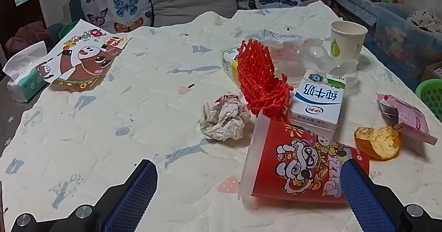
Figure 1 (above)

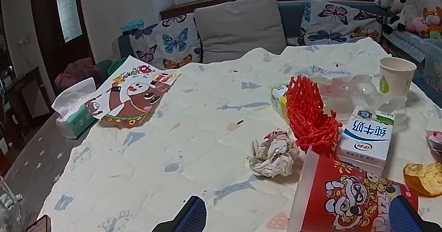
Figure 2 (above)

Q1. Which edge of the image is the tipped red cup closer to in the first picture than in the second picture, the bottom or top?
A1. top

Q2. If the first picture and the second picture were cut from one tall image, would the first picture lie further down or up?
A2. down

